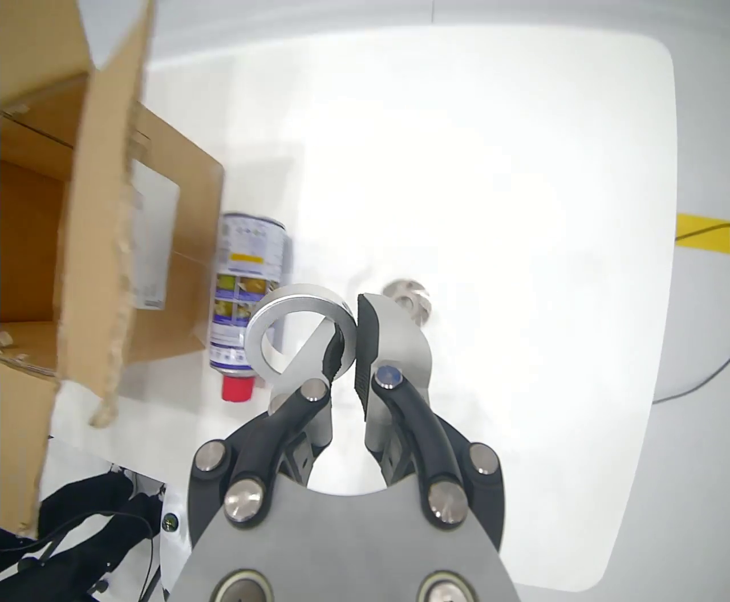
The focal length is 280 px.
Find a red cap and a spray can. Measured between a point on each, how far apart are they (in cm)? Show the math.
Red cap: pixel (236, 389), depth ≈ 29.1 cm
Spray can: pixel (249, 260), depth ≈ 26.7 cm
Offset across the image ≈ 13.4 cm
Depth offset = 29.1 − 26.7 = 2.4 cm
Distance = √(offset across the image² + depth offset²) = √(13.4² + 2.4²) = 13.6 cm
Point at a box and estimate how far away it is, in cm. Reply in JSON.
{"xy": [92, 247], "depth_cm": 15.9}
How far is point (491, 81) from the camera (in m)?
0.276
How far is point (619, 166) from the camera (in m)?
0.251
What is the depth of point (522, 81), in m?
0.270
